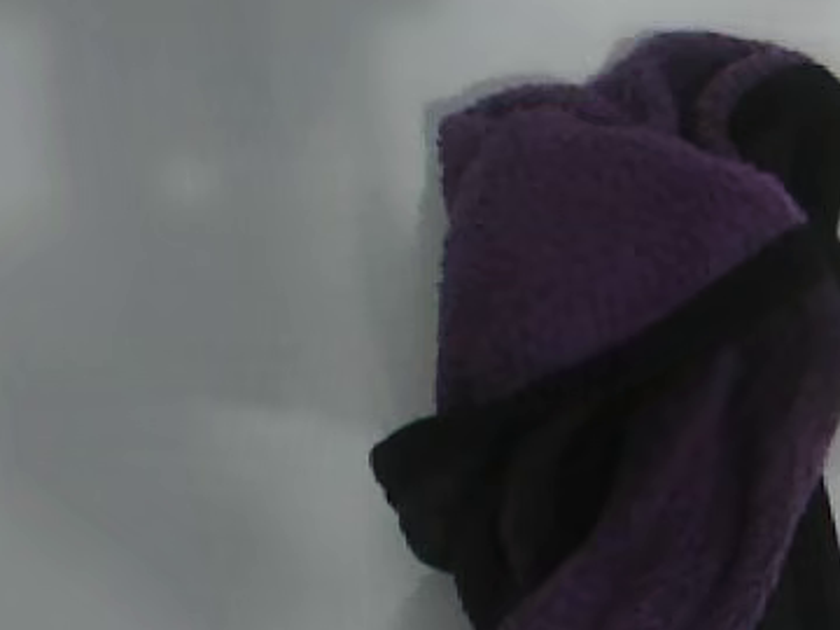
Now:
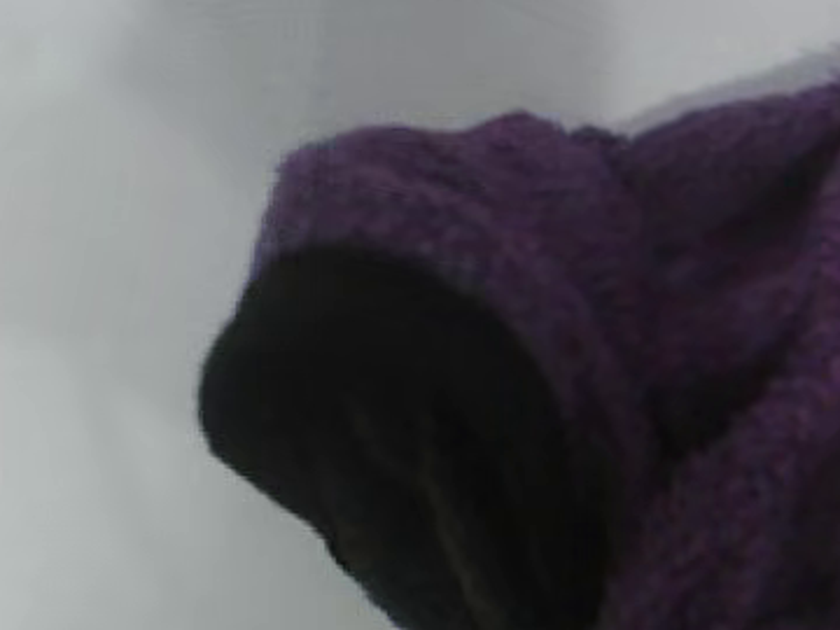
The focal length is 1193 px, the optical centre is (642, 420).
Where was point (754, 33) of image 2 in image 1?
out of view
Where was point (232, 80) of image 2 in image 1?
out of view
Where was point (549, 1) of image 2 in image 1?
out of view
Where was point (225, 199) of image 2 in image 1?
out of view
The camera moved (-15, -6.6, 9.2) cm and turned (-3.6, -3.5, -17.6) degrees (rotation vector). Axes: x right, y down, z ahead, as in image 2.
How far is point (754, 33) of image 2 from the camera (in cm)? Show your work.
In image 1: out of view, so can't triangulate
Depth ≈ 11.5 cm
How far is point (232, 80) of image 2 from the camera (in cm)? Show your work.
In image 1: out of view, so can't triangulate
Depth ≈ 12.5 cm
